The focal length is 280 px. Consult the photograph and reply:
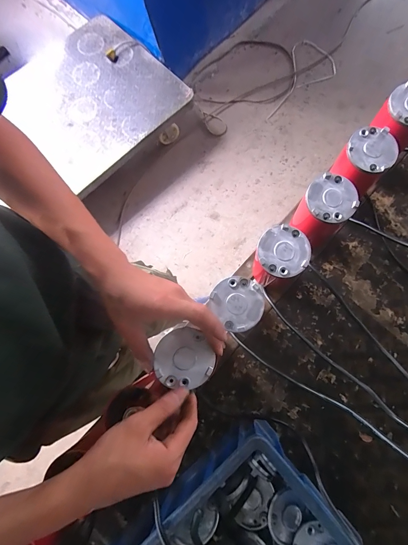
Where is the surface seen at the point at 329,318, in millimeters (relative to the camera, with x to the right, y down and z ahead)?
(254, 90, 514)

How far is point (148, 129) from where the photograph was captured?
4.608ft

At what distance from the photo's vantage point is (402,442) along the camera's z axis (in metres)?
0.456

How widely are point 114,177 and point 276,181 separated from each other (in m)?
0.899

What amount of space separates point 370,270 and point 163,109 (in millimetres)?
1264

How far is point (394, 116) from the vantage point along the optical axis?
0.393 meters

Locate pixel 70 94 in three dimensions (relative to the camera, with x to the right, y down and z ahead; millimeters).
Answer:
(-633, -891, 1534)

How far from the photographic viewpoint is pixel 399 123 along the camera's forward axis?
0.394 m

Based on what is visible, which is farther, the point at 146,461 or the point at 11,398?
the point at 11,398

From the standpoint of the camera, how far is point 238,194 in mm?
1479

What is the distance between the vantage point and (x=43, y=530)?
0.889ft

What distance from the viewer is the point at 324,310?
0.519 m

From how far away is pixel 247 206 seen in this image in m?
1.457

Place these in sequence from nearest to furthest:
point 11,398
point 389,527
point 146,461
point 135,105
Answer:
point 146,461 < point 11,398 < point 389,527 < point 135,105

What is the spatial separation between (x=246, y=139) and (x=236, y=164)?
0.154 metres

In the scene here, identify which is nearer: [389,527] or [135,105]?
[389,527]

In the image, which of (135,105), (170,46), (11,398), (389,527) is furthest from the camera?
(170,46)

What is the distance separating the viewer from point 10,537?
0.265 metres

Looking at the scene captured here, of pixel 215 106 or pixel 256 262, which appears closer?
pixel 256 262

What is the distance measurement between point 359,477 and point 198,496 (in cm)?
31.1

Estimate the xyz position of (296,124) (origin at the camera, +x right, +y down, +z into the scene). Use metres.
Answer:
(0.539, -0.834, 1.495)

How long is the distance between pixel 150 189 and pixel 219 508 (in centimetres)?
145.1

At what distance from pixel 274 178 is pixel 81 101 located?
1.044 m
